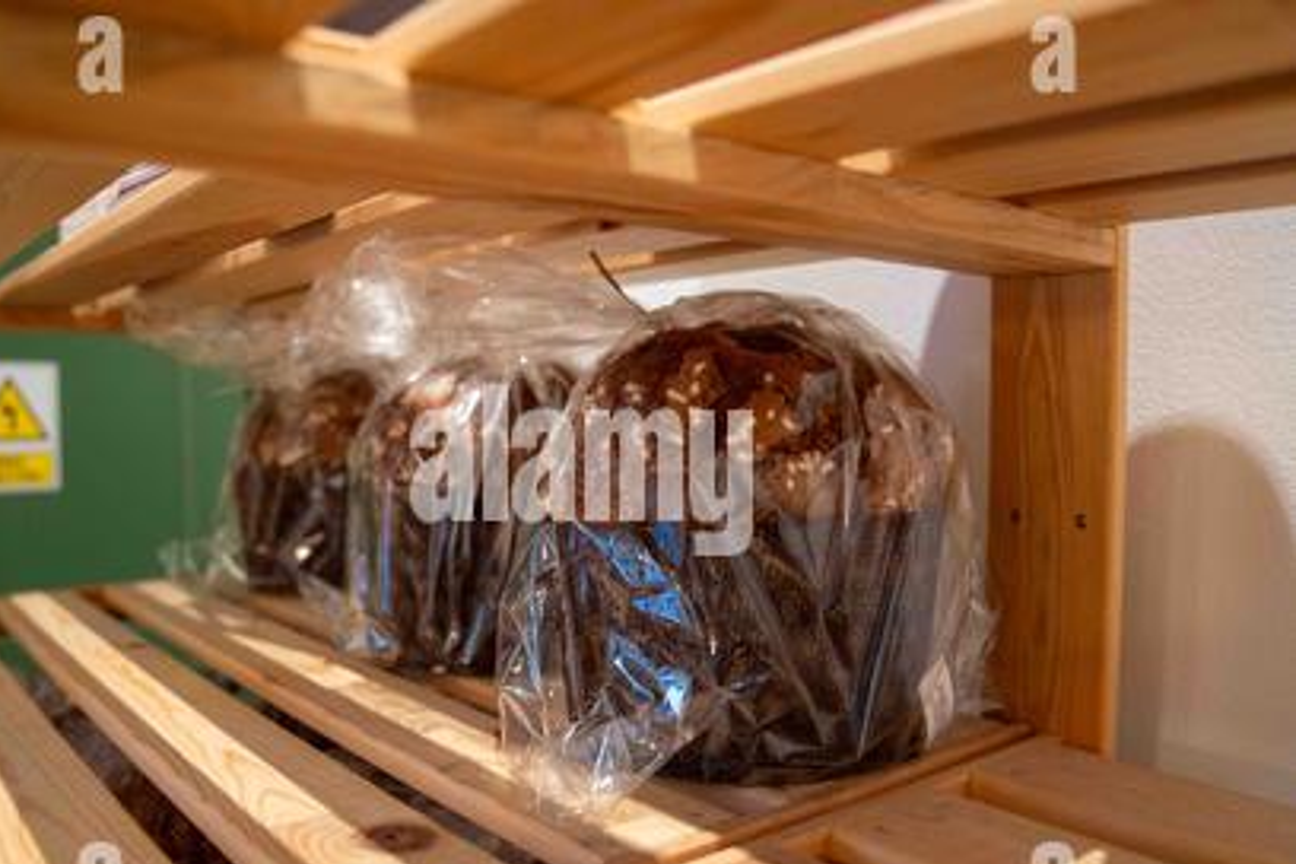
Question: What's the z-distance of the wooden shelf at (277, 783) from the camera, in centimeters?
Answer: It's about 78.6 centimeters away.

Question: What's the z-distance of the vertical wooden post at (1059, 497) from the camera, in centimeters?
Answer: It's about 87.4 centimeters away.

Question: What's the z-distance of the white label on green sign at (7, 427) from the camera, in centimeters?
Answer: It's about 164.7 centimeters away.

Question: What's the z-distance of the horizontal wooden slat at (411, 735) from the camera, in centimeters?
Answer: It's about 84.7 centimeters away.

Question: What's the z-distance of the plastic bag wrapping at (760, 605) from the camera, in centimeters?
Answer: It's about 74.5 centimeters away.

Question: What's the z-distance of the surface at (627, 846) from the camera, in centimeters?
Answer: It's about 71.4 centimeters away.

